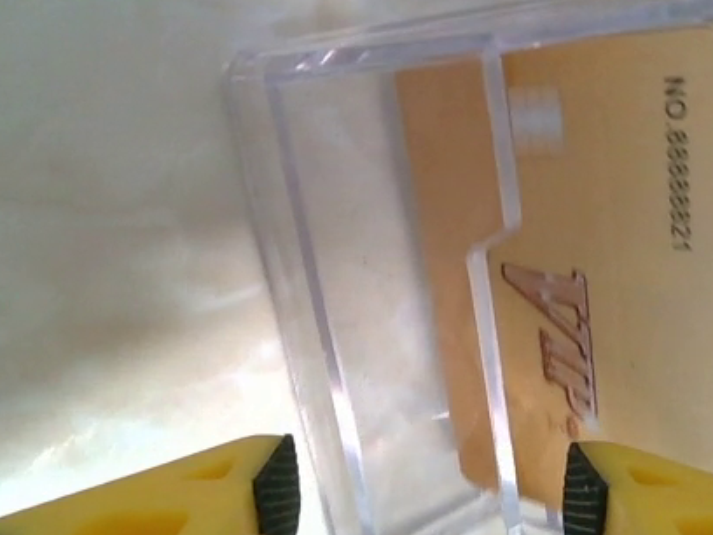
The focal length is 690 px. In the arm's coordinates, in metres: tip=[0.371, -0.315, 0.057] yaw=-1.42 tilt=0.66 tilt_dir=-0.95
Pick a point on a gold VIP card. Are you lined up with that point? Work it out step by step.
Gold VIP card: at (619, 259)
Where the gripper would land if lowered straight down: (307, 376)
Offset right in the image ≈ 0.031 m
Offset up in the image ≈ 0.027 m
Image right, in the arm's axes = (cos(yaw), sin(yaw)) = (cos(-1.42), sin(-1.42)) = (0.150, -0.989)
Image up, in the arm's axes = (-sin(yaw), cos(yaw)) = (0.989, 0.150)
Move = offset right × image right + offset up × image up = 0.031 × (0.150, -0.989) + 0.027 × (0.989, 0.150) = (0.031, -0.027) m
Goal = tip + move = (0.371, -0.315) + (0.031, -0.027) = (0.402, -0.342) m
Distance to move = √(0.031² + (-0.027)²) = 0.041 m
Lined up (within 0.02 m)? 0.041 ≥ 0.02, so no
